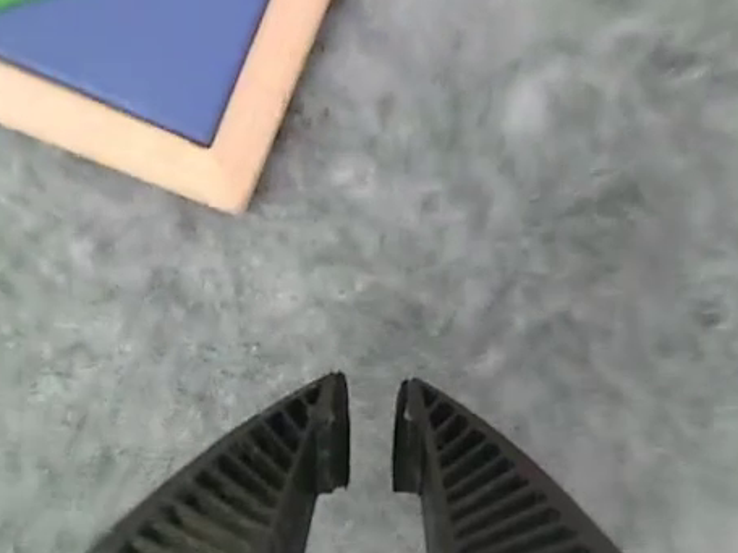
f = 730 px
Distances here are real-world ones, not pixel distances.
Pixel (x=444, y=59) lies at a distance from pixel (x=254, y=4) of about 1.5 in.
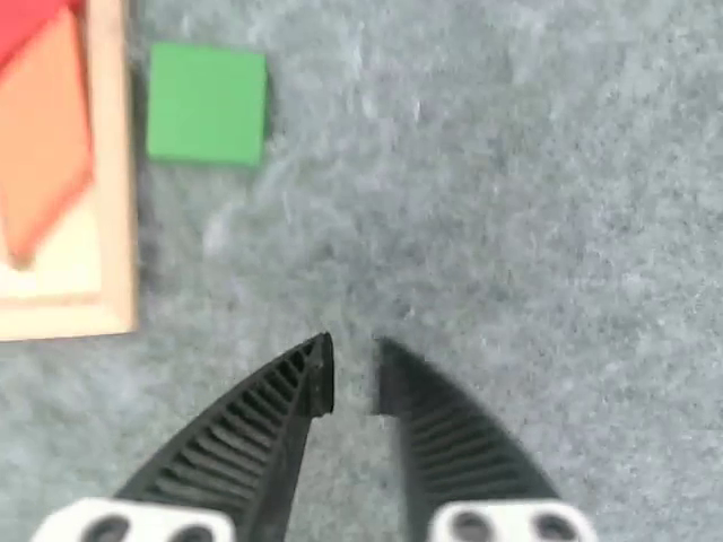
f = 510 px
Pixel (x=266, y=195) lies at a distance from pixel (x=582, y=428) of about 5.4 in.
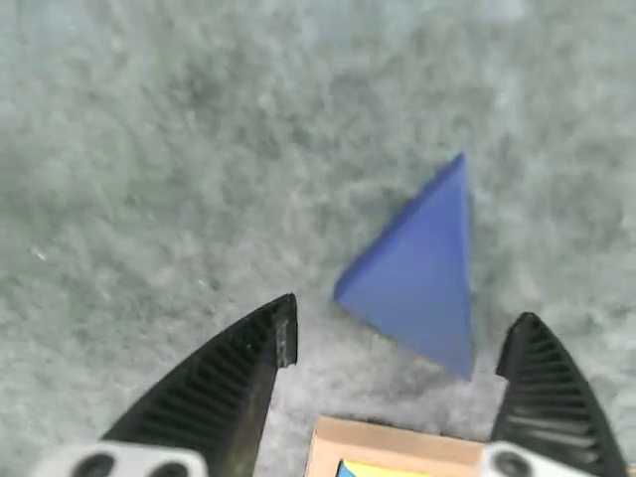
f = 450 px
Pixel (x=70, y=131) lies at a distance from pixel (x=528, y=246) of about 5.0 in.
